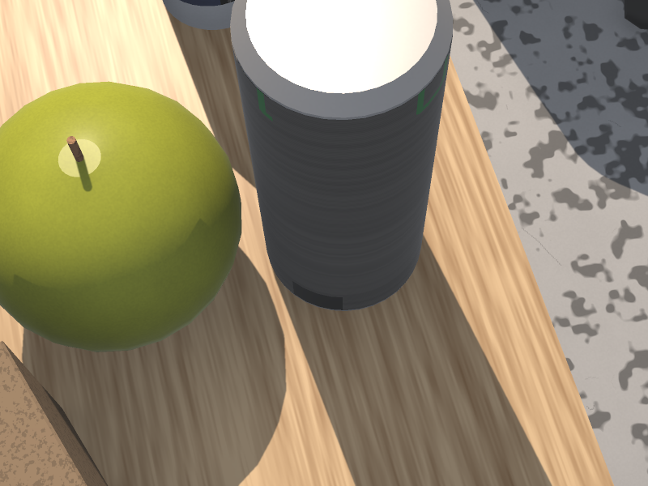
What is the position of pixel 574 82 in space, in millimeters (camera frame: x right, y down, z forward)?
(92, -59, 406)

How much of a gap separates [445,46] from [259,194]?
0.287 ft

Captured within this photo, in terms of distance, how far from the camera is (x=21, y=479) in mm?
280

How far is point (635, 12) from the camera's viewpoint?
16.09 inches

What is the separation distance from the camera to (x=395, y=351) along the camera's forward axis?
36.4 cm

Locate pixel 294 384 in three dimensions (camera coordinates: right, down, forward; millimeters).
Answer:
(-10, 46, 361)

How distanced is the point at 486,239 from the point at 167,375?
0.118 m

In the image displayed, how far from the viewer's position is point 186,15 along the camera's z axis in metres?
0.413

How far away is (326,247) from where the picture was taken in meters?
0.319

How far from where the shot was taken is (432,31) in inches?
10.06

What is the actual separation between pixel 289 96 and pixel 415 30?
0.033m

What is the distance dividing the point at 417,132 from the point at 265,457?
13.1 centimetres

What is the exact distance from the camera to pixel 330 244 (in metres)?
0.317

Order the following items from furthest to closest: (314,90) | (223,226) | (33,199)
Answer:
(223,226) → (33,199) → (314,90)

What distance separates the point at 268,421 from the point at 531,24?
181 millimetres

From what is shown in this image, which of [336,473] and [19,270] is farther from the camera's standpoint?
[336,473]

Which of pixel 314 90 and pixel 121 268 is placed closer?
pixel 314 90

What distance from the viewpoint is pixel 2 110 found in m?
0.405

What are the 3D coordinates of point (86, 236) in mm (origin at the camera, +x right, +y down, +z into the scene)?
(-66, -2, 304)

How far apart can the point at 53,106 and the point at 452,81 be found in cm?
15.3

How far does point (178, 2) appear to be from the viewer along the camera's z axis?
0.407 meters

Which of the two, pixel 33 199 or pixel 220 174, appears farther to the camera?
pixel 220 174

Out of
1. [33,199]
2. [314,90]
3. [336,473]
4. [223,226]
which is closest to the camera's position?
[314,90]
